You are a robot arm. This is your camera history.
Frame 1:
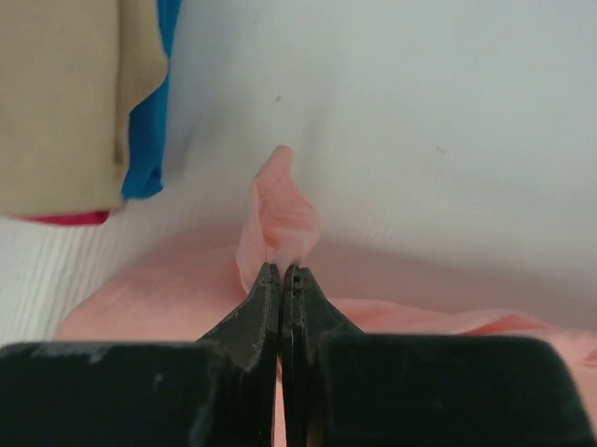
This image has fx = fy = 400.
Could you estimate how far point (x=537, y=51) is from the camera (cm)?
25 cm.
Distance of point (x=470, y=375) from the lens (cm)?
Roughly 3 cm from the viewpoint.
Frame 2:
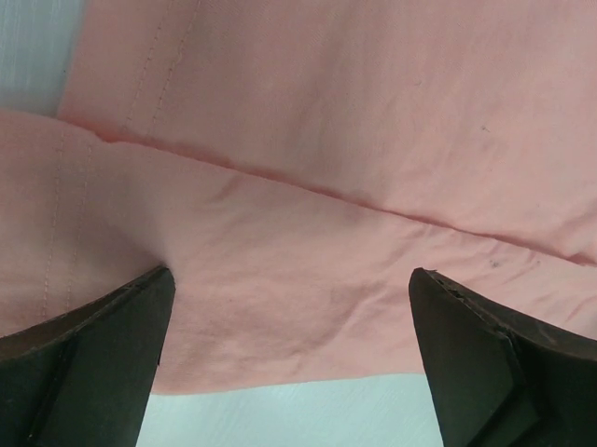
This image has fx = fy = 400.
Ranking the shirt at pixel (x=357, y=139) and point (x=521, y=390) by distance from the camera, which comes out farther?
The shirt at pixel (x=357, y=139) is further away.
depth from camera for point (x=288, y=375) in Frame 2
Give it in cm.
Maybe 22 cm.
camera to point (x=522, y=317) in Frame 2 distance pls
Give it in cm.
9 cm, roughly.
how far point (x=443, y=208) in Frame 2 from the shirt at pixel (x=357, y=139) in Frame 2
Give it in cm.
I'd say 7 cm.
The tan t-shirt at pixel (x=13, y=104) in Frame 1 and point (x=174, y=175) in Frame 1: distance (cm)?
Close to 10 cm.
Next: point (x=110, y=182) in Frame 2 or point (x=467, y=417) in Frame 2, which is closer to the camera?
Looks like point (x=467, y=417) in Frame 2.
